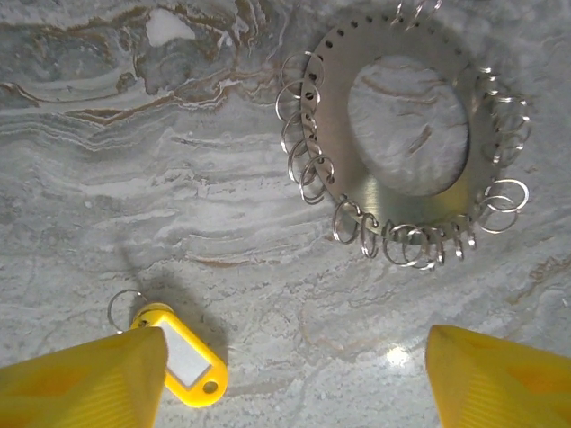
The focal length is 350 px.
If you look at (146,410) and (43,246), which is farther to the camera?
(43,246)

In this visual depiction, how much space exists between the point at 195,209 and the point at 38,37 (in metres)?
0.096

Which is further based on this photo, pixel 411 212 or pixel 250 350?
pixel 411 212

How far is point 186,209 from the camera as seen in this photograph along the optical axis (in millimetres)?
158

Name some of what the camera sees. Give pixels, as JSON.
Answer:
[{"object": "keyring", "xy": [335, 151]}]

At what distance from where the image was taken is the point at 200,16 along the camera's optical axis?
17.1 cm

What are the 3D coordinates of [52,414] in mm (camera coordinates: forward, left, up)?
(56, 37, -32)

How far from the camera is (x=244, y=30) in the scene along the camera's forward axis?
0.583ft

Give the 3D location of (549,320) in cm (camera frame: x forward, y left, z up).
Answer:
(22.2, -17.0, -6.9)

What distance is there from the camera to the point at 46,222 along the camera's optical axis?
0.140 metres

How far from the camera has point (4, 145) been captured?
0.139 m

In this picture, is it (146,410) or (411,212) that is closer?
(146,410)

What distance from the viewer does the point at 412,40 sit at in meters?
0.211

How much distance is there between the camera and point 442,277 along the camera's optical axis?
0.199m

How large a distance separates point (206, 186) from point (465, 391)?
12.6cm

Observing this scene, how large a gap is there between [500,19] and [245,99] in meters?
0.199

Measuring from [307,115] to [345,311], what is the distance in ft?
0.333

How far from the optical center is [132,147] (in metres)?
0.154
